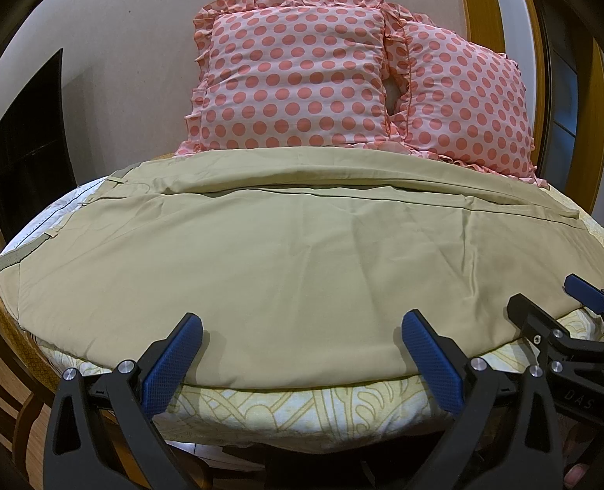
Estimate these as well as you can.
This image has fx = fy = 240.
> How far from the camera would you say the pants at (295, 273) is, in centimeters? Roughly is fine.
About 15 centimeters.
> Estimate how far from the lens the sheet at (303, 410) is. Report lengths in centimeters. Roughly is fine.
About 8 centimeters.
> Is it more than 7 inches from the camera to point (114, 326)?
No.
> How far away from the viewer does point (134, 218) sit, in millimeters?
About 216 millimeters.
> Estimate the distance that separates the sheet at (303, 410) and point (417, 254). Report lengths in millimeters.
About 130 millimeters.
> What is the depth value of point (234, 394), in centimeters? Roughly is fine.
About 8 centimeters.
